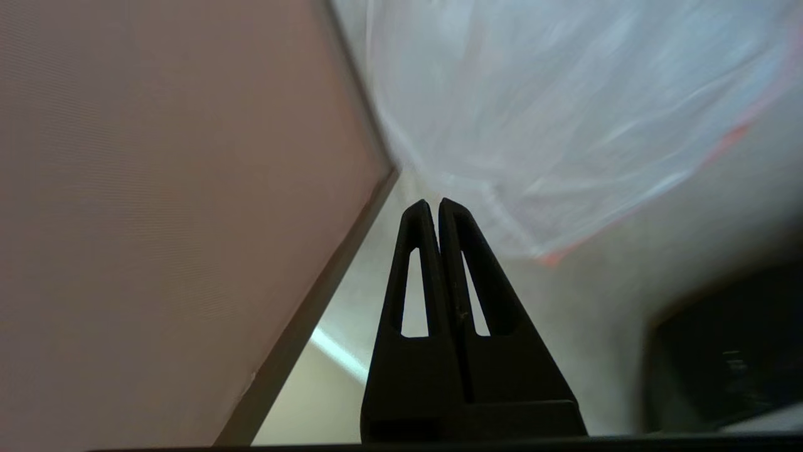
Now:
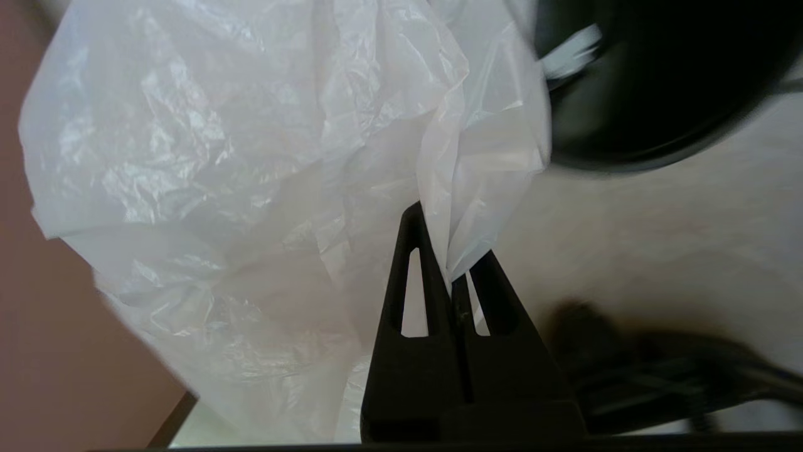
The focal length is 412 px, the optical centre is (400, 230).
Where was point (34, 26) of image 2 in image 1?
out of view
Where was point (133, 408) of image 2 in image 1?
[302, 213]
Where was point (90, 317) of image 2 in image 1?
[257, 81]
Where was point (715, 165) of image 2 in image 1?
out of view
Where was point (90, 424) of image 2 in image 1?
[263, 212]
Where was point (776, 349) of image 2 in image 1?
out of view
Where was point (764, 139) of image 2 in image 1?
out of view
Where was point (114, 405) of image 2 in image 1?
[285, 200]
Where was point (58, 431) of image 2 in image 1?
[234, 206]
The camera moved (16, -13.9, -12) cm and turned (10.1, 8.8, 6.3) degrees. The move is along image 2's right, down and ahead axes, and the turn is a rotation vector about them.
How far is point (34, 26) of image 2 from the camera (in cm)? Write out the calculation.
In image 1: out of view, so can't triangulate
Depth ≈ 49.4 cm
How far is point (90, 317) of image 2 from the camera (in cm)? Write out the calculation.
In image 1: (257, 81)
Lens distortion: small
With the camera's turn undone = (257, 81) rotated by (-10.1, -8.8, -6.3) degrees = (178, 172)
Parallax in y = 172 - 317 = -145 px
Pixels from centre = 172 - 230 = -58 px
Depth = (focal length * move down - pixels from centre * move ahead) / parallax = (412 * (-13.9) - (-58) * (-12)) / (-145) = (-5726.8 - 696) / (-145) = -6422.8 / (-145) = 44.3 cm
